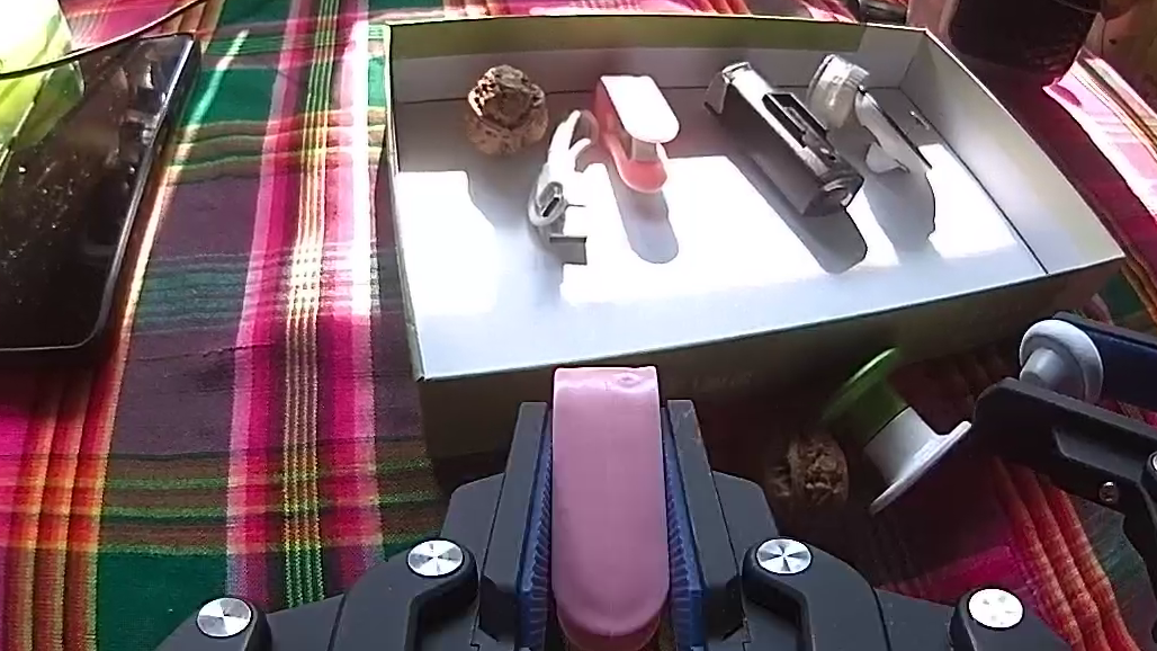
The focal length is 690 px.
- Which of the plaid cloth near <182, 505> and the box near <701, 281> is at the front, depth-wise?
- the plaid cloth
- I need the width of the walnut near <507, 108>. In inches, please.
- around 1.0 inches
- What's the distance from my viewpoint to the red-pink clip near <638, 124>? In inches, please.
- around 8.7 inches
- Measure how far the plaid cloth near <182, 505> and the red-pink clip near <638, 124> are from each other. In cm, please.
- around 17.5 centimeters
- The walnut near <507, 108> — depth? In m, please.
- around 0.218 meters
